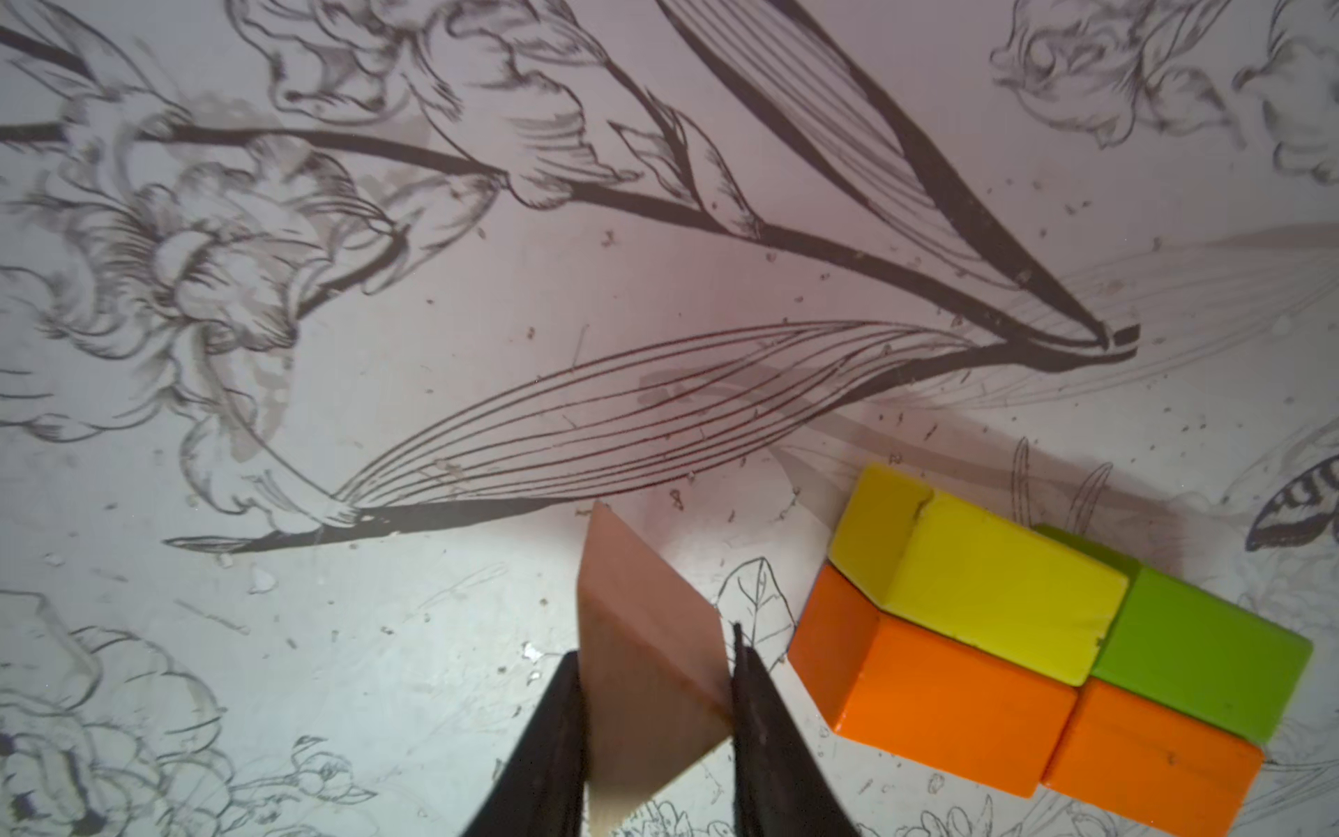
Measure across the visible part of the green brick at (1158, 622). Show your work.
True size ≈ 2.9 cm
Edges: (1128, 691), (1178, 580)
Apparent size = √((1178 − 1128)² + (691 − 580)²) = 122 px
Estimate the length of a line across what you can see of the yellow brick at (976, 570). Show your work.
True size ≈ 2.9 cm
Edges: (948, 635), (1000, 518)
Apparent size = √((1000 − 948)² + (635 − 518)²) = 128 px
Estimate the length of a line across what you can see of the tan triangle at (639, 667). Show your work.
True size ≈ 2.9 cm
Edges: (579, 671), (726, 662)
Apparent size = √((726 − 579)² + (671 − 662)²) = 147 px
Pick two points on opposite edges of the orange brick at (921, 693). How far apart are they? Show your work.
True size ≈ 3.0 cm
Edges: (891, 753), (949, 639)
Apparent size = √((949 − 891)² + (753 − 639)²) = 128 px
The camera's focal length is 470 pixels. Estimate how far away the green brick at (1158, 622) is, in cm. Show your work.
Depth = focal length × true size / apparent size = 470 × 2.9 / 122 = 11.2 cm
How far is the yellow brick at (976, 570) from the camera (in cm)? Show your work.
Depth = focal length × true size / apparent size = 470 × 2.9 / 128 = 10.6 cm
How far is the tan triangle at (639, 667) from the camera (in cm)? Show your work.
Depth = focal length × true size / apparent size = 470 × 2.9 / 147 = 9.3 cm
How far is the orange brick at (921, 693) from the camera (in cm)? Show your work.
Depth = focal length × true size / apparent size = 470 × 3.0 / 128 = 11.0 cm
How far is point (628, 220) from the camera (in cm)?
12.3
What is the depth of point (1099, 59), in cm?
13.3
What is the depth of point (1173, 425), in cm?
14.8
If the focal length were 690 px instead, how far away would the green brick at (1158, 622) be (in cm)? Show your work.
Depth = focal length × true size / apparent size = 690 × 2.9 / 122 = 16.4 cm
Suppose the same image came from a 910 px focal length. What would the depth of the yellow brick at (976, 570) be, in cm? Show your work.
Depth = focal length × true size / apparent size = 910 × 2.9 / 128 = 20.6 cm
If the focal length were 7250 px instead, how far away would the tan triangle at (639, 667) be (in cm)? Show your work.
Depth = focal length × true size / apparent size = 7250 × 2.9 / 147 = 143.0 cm
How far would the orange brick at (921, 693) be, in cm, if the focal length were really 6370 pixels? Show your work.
Depth = focal length × true size / apparent size = 6370 × 3.0 / 128 = 149.3 cm
